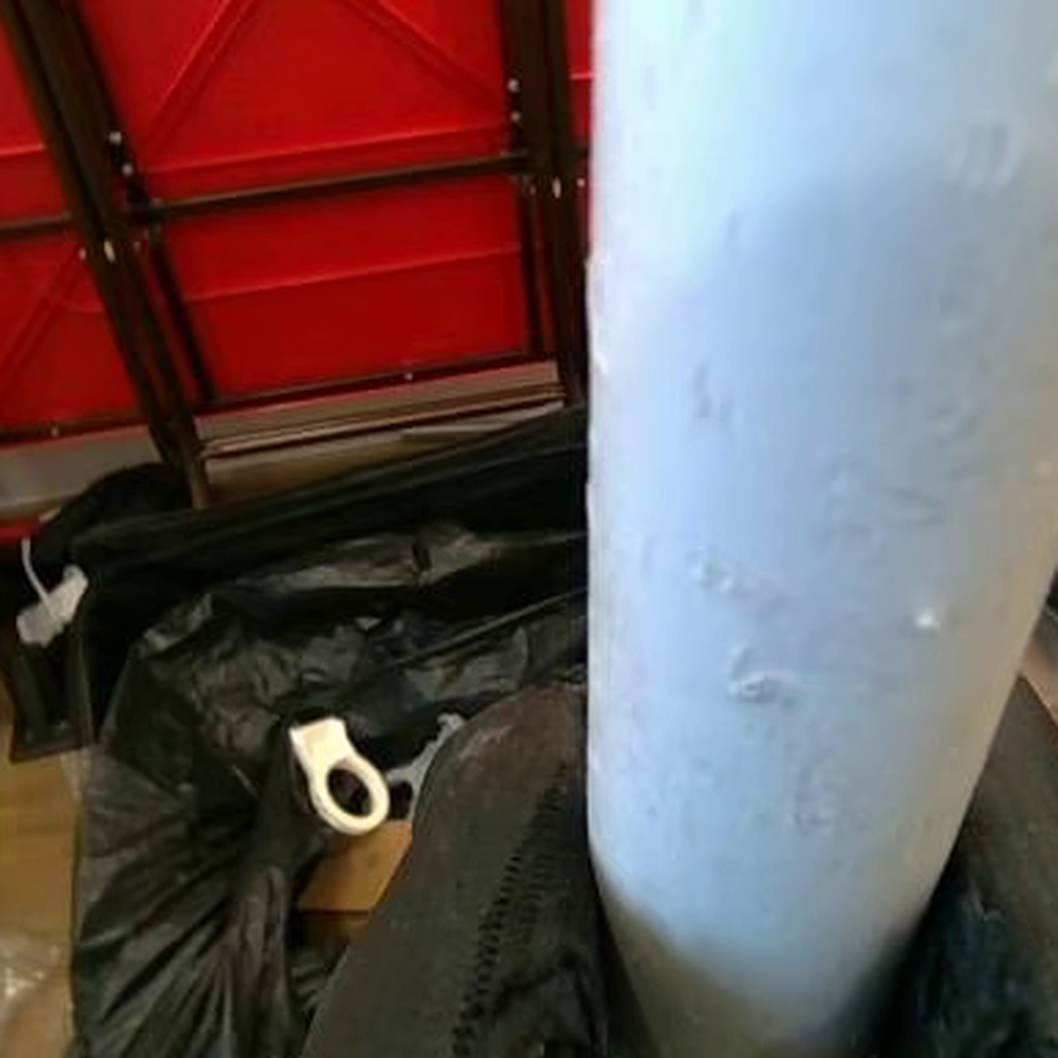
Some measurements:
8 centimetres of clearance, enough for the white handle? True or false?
true
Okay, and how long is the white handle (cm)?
Estimated 8.7 centimetres.
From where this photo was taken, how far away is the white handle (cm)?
Roughly 82.3 centimetres from the viewpoint.
